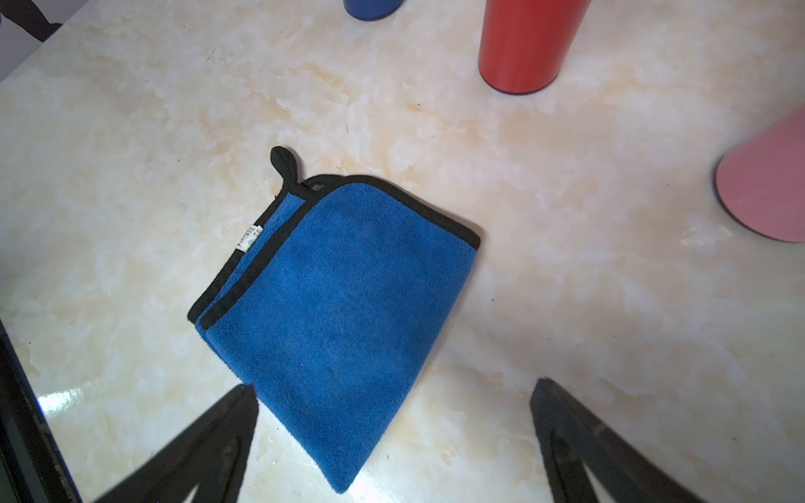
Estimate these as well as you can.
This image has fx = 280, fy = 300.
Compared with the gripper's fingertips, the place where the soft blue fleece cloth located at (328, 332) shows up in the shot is higher.
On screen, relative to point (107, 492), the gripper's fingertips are higher.
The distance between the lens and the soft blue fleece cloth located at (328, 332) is 8 in.
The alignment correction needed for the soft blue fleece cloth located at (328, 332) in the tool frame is 2 in left and 2 in down.
